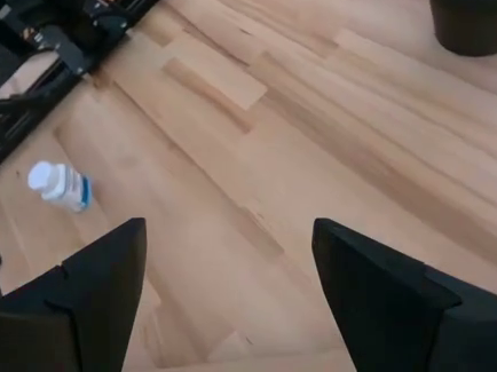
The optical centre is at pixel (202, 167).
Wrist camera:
Q1. If the camera's axes are x right, y forward, z up, what are the coordinates of the white bottle relative to the camera, in cm?
A1. -17.9, 48.7, -2.4

